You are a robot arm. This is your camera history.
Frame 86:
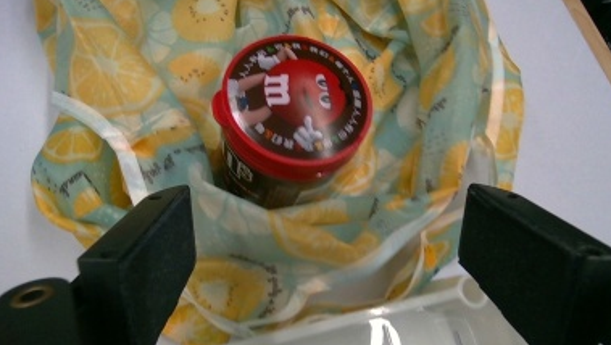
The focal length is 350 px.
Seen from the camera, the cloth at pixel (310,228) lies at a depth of 0.14 meters.
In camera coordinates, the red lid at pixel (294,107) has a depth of 0.14 meters.
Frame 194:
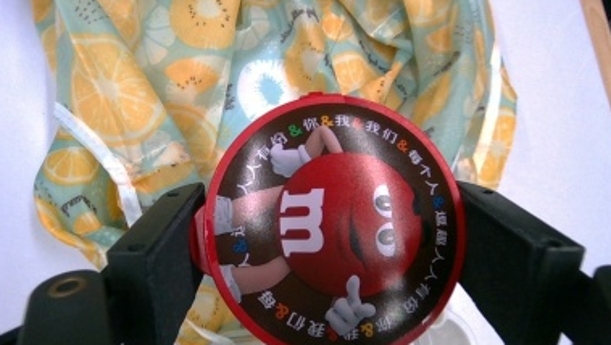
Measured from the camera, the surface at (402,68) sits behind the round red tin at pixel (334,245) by 0.16 meters.
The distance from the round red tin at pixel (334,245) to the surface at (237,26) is 0.18 meters.
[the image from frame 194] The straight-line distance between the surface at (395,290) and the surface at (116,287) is 0.06 meters.
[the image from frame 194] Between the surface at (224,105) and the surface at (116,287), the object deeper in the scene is the surface at (224,105).
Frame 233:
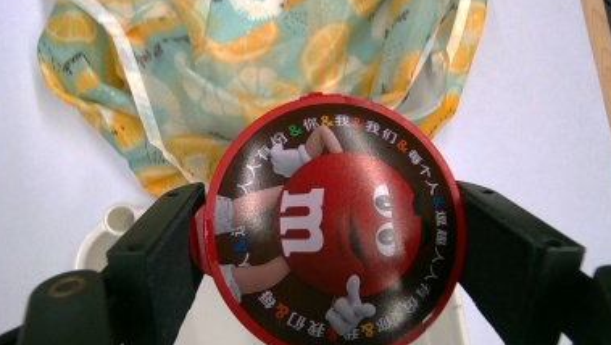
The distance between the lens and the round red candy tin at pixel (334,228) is 0.08 meters.
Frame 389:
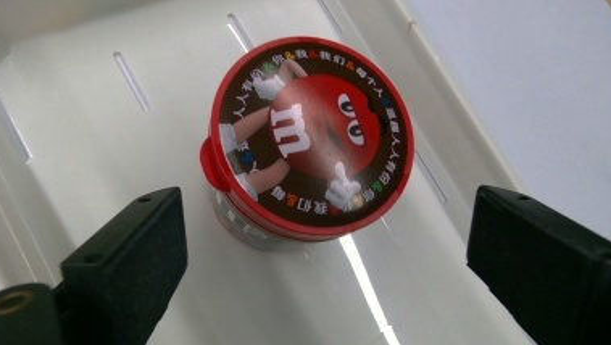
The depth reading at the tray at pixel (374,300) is 0.18 meters.
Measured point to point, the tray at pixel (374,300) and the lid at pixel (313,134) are 0.11 meters apart.
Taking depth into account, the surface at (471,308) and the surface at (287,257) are 0.11 meters apart.
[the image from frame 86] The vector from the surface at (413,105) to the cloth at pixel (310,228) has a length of 0.14 meters.
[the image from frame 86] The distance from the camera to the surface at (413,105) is 0.25 meters.
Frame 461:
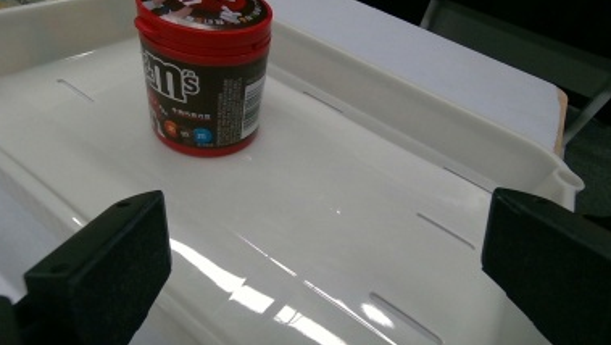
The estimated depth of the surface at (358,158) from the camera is 0.23 meters.
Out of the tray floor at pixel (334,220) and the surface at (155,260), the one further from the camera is the tray floor at pixel (334,220).
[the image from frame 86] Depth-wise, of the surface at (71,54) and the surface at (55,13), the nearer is the surface at (71,54).
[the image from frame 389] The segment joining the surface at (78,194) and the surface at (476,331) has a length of 0.21 meters.
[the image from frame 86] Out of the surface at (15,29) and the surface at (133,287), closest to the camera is the surface at (133,287).
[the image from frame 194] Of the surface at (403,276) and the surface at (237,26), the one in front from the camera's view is the surface at (403,276).
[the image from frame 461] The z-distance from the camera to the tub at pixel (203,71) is 0.16 meters.
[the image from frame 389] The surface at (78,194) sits 0.15 meters from the camera.
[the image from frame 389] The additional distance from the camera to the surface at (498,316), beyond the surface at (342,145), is 0.09 meters.
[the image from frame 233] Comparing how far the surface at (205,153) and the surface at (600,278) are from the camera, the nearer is the surface at (600,278).
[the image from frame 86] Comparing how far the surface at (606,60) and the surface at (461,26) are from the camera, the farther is the surface at (606,60).
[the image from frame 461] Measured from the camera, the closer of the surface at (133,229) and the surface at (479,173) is the surface at (133,229).
